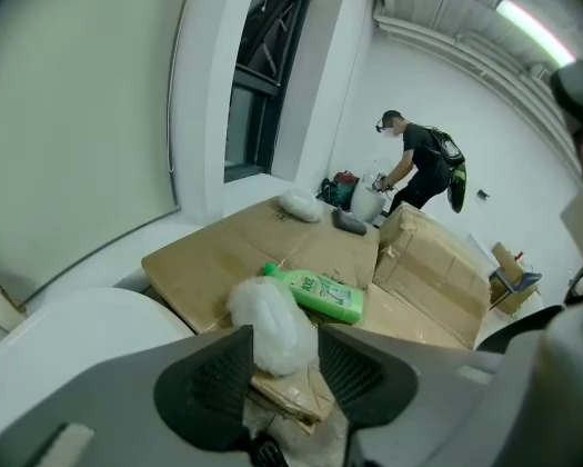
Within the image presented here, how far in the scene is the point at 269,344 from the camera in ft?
0.692

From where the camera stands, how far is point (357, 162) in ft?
7.364

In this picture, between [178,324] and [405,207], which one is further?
[405,207]

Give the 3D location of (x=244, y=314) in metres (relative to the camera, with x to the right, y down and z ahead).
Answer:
(-0.074, 0.127, 0.243)

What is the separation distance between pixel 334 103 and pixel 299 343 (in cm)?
176.6

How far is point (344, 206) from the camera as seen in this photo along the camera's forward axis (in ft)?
7.795

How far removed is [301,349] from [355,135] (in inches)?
100.72

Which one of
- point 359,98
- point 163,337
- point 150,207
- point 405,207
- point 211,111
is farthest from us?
point 359,98

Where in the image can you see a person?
[411, 161]

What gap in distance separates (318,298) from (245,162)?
1.323 m

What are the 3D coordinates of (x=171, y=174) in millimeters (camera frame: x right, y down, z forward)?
(-474, -245, 572)

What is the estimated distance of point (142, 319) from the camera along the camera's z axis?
0.822ft

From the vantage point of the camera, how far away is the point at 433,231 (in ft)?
1.992

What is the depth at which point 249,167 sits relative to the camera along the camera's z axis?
125.2 centimetres

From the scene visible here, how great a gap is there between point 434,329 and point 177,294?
828 mm

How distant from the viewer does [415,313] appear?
1.654 feet

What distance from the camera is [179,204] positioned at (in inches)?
25.63

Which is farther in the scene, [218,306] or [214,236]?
[214,236]
